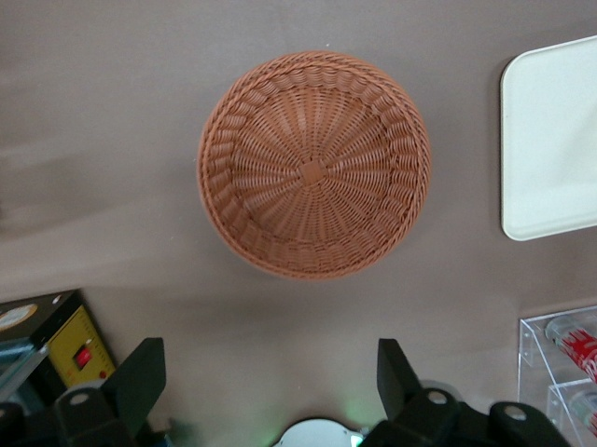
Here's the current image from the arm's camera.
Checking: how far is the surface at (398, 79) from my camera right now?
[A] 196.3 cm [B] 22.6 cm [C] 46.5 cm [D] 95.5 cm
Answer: C
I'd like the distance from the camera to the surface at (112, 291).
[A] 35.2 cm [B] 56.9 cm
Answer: B
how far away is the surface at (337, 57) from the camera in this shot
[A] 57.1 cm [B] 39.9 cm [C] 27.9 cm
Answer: B
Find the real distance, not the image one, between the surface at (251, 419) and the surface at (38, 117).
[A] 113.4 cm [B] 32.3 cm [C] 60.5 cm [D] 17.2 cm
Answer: C
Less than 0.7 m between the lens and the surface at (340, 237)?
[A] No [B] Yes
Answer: B
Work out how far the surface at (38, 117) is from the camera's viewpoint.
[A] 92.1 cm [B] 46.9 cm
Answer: B
